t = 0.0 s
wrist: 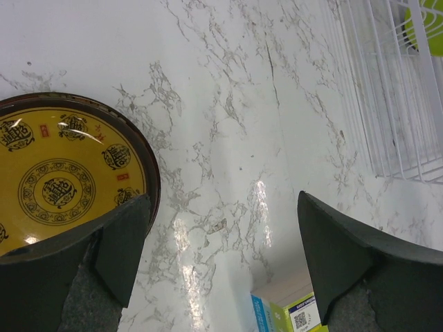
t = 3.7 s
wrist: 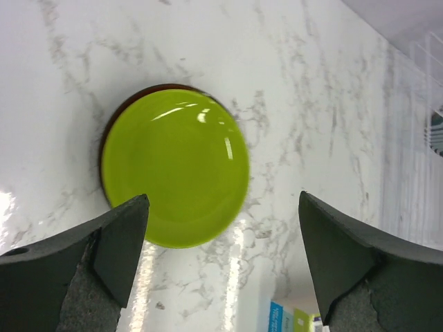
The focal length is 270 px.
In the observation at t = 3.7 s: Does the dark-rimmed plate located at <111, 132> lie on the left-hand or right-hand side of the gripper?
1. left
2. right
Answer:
1.
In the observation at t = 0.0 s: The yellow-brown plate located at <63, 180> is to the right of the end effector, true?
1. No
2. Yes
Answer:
1.
